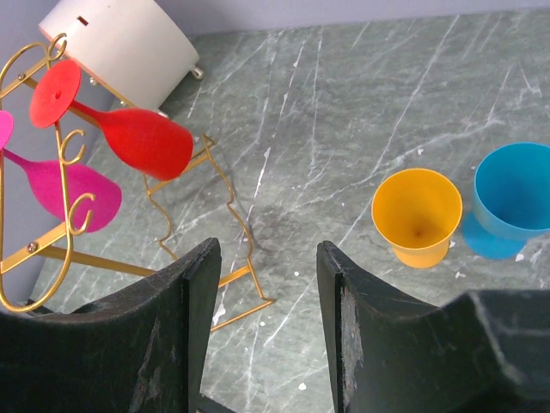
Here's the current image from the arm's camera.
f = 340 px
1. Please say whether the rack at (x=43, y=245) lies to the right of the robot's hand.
No.
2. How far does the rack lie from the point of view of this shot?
27.9 centimetres.
